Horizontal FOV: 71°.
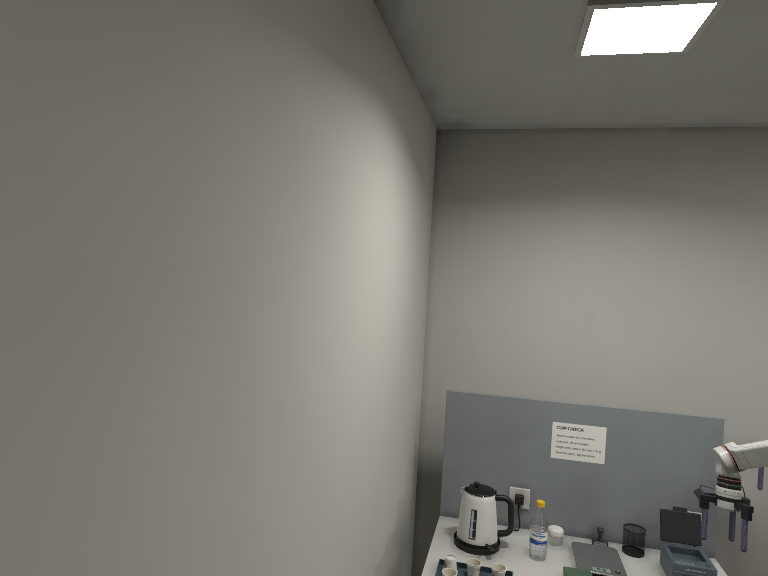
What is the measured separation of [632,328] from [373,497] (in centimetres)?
141.4

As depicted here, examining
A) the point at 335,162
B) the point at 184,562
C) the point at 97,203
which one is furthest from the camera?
the point at 335,162

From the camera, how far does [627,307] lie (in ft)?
7.948

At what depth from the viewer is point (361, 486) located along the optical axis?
159.6 centimetres

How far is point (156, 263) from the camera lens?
61.7 centimetres

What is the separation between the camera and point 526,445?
2.267 metres

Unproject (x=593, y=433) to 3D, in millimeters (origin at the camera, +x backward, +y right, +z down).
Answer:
(-2205, 855, 594)

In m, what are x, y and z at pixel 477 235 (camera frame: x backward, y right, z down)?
(-2.572, 0.445, -0.250)

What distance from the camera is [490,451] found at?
2.301 meters

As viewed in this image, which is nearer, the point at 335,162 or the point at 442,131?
the point at 335,162

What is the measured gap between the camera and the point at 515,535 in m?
2.210

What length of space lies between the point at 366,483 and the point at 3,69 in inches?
57.95

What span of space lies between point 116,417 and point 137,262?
16.5 centimetres

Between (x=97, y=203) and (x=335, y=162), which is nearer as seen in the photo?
(x=97, y=203)

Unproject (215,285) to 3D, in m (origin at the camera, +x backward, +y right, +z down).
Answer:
(-0.743, -0.232, -0.003)

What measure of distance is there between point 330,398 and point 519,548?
130.5 cm

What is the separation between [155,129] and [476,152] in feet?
7.013

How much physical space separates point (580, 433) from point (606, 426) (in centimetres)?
10.6

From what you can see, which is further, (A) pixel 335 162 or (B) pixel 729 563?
(B) pixel 729 563

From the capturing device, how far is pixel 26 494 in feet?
1.527

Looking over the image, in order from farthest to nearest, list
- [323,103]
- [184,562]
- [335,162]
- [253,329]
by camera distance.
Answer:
[335,162] > [323,103] > [253,329] > [184,562]

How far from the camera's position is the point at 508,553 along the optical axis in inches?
81.11

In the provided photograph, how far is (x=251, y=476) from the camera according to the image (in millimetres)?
885
